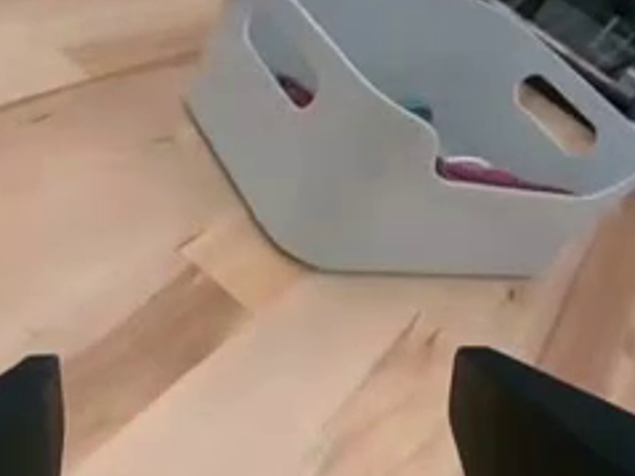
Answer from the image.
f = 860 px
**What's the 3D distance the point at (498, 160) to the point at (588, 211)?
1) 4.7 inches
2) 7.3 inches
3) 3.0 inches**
3)

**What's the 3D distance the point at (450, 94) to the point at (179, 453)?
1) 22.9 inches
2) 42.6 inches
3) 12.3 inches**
3)

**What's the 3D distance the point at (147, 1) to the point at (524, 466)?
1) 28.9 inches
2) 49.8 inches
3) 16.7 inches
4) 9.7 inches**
3)

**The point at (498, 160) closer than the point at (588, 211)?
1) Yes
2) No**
2)

